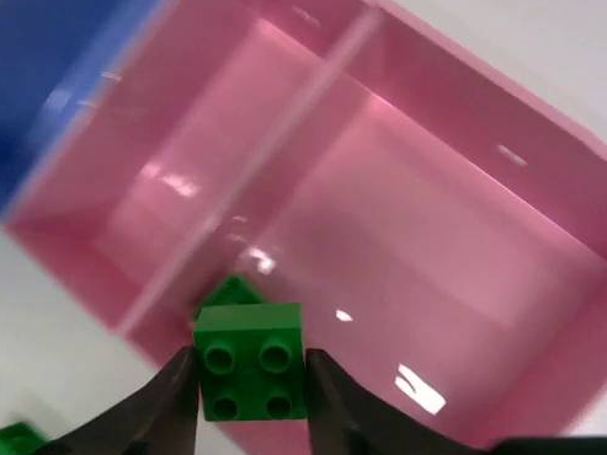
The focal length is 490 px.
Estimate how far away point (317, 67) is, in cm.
25.1
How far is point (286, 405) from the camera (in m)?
0.142
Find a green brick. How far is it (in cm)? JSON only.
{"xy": [234, 292], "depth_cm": 23.4}
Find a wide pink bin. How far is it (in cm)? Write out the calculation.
Location: (294, 138)
Opposite edges: (109, 74), (597, 395)
Apparent span = √((597 - 109)² + (395 - 74)²) = 584 px
Real span ≈ 22.8 cm
Depth = focal length · real span / apparent span = 490 · 22.8 / 584 = 19.1 cm
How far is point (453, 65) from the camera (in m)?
0.179
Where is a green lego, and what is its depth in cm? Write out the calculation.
Location: (248, 344)
Opposite edges: (246, 306), (252, 420)
Apparent span = √((252 - 246)² + (420 - 306)²) = 114 px
Real span ≈ 3.4 cm
Depth = focal length · real span / apparent span = 490 · 3.4 / 114 = 14.6 cm
